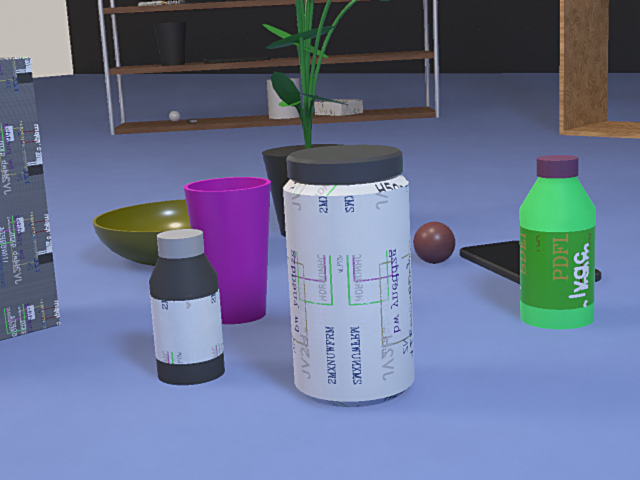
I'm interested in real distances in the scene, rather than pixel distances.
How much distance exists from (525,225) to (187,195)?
0.26m

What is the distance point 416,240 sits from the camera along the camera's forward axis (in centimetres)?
91.4

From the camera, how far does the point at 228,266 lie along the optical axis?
0.75 meters

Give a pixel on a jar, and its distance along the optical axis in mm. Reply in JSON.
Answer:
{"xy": [349, 273], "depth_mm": 567}

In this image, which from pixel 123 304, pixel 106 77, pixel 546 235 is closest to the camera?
pixel 546 235

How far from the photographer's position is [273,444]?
54.5 cm

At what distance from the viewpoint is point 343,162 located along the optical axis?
557 millimetres

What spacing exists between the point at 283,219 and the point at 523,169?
0.52 metres

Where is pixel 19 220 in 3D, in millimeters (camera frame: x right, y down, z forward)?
(-232, -15, 754)

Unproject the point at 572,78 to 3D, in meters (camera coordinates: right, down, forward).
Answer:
(0.472, -0.302, 1.824)

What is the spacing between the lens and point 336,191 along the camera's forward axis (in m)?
0.56

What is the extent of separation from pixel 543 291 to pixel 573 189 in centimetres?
7.7

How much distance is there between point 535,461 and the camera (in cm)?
50.8

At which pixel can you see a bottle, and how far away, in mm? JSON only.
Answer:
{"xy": [557, 248], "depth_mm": 703}

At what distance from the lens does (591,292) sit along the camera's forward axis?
0.72m

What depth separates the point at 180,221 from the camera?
1.06 metres

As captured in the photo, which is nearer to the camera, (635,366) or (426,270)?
(635,366)

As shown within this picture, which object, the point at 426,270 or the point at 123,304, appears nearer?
the point at 123,304

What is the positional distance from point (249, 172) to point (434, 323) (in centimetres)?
85.7
